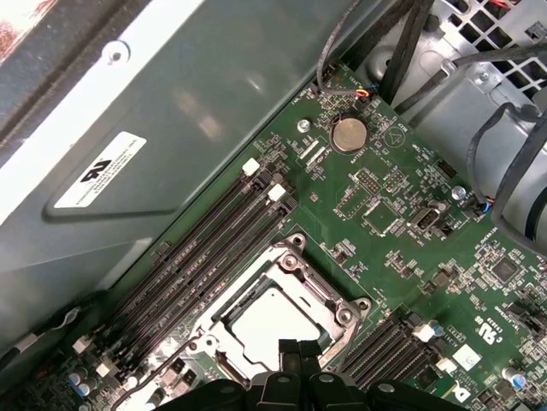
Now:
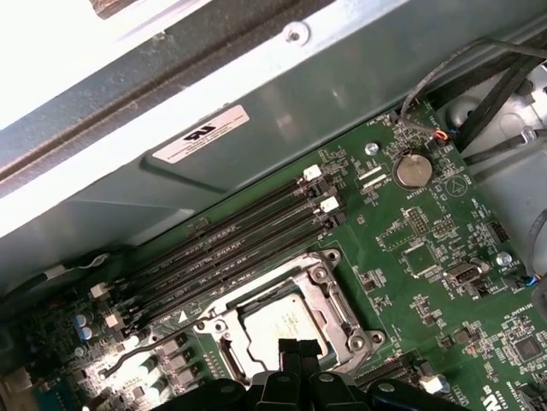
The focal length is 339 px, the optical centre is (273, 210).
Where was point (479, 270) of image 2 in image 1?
[437, 211]
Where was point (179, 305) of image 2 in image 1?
[166, 332]
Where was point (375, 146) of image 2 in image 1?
[306, 122]
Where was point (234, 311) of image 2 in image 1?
[220, 322]
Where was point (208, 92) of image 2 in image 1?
[50, 137]
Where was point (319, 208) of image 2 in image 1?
[268, 199]
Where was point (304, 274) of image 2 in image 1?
[275, 266]
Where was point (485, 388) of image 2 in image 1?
[477, 319]
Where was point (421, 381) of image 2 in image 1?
[414, 332]
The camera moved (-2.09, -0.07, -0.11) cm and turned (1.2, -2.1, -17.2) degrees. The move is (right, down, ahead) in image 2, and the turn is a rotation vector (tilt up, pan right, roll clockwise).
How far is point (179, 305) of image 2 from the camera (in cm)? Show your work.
In image 1: (166, 332)
Lens distortion: small
Without the rotation = (166, 332) rotated by (-1.2, 2.1, 17.2) degrees = (147, 303)
Disparity in x = 147 - 179 = -32 px
Pixels from centre = 147 - 273 = -126 px
Depth = (focal length × move right - pixels from centre × move ahead) / disparity = (339 × (-2.09) - (-126) × (-0.11)) / (-32) = (-708.51 - 13.86) / (-32) = -722.37 / (-32) = 22.6 cm
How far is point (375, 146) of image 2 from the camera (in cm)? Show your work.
In image 1: (306, 122)
Lens distortion: small
Without the rotation = (306, 122) rotated by (-1.2, 2.1, 17.2) degrees = (342, 144)
Disparity in x = 342 - 375 = -33 px
Pixels from centre = 342 - 273 = 69 px
Depth = (focal length × move right - pixels from centre × move ahead) / disparity = (339 × (-2.09) - 69 × (-0.11)) / (-33) = (-708.51 - (-7.59)) / (-33) = -700.92 / (-33) = 21.2 cm
